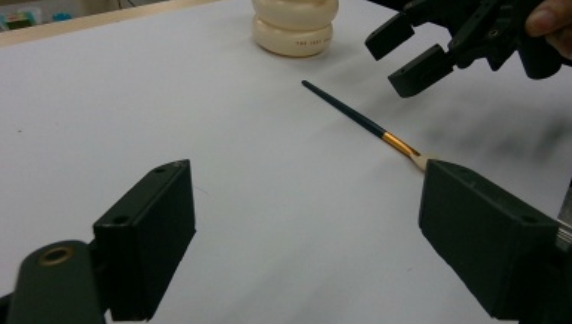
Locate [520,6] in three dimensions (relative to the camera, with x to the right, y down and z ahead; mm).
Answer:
(146, -97, 199)

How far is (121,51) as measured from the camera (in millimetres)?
351

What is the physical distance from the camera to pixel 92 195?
206mm

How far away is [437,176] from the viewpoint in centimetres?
9.4

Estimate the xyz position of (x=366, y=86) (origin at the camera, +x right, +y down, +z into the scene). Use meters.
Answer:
(0.087, -0.082, 0.349)

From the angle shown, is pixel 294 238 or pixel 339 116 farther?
pixel 339 116

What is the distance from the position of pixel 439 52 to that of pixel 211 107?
18.8cm

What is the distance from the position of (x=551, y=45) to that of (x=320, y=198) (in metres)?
0.207

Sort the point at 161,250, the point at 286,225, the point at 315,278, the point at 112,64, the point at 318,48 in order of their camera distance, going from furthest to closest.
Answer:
the point at 318,48
the point at 112,64
the point at 286,225
the point at 315,278
the point at 161,250

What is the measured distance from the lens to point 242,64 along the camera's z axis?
356 mm

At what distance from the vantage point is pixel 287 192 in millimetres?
227

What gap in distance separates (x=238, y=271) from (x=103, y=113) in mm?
185

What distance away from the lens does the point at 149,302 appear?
0.072 m

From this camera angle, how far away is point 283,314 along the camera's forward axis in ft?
0.547

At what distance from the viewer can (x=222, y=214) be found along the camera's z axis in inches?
8.14

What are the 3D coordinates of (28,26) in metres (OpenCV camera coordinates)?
(-1.425, -0.754, 1.726)

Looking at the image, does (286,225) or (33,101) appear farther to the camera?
(33,101)

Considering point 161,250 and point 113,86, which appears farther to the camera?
point 113,86

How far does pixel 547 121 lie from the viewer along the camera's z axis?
1.109 feet

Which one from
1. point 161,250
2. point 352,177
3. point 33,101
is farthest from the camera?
point 33,101

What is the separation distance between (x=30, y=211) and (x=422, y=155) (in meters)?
0.285

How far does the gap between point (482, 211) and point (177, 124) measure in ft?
0.788
